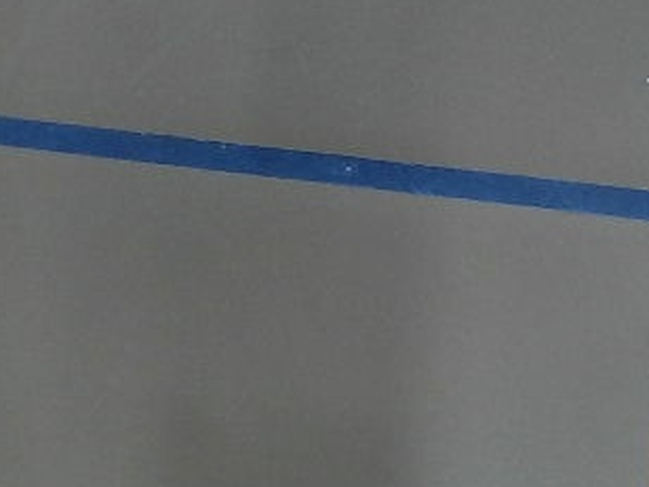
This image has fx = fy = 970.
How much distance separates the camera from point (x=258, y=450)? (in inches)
13.2
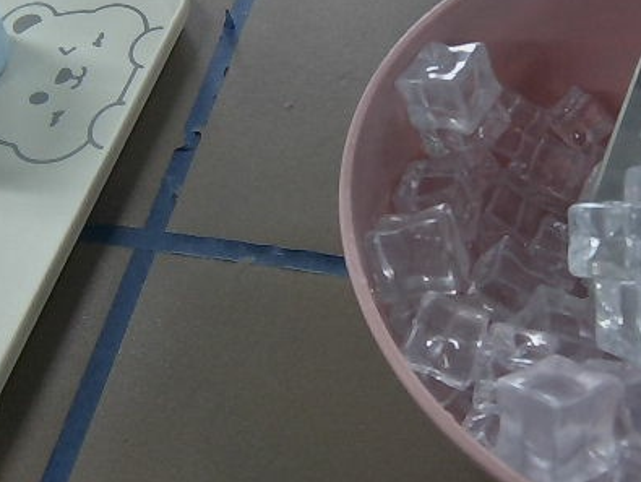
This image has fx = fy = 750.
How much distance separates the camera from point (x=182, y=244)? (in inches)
12.8
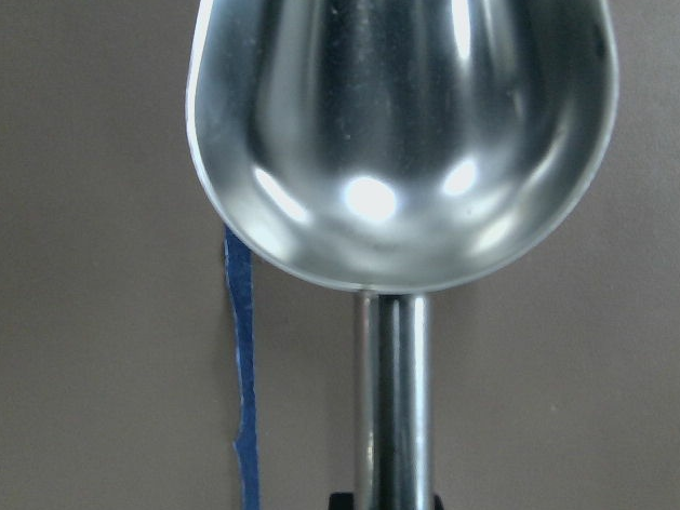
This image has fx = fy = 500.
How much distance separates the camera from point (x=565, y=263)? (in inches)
7.5
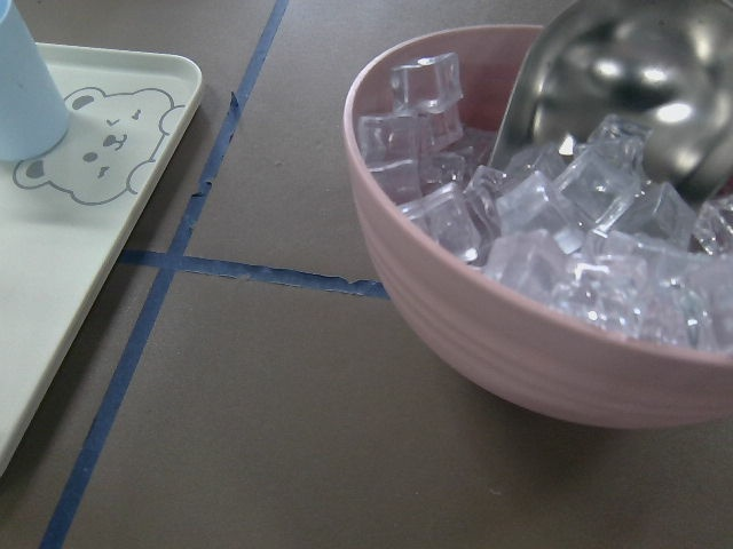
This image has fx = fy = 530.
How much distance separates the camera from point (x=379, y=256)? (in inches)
7.3
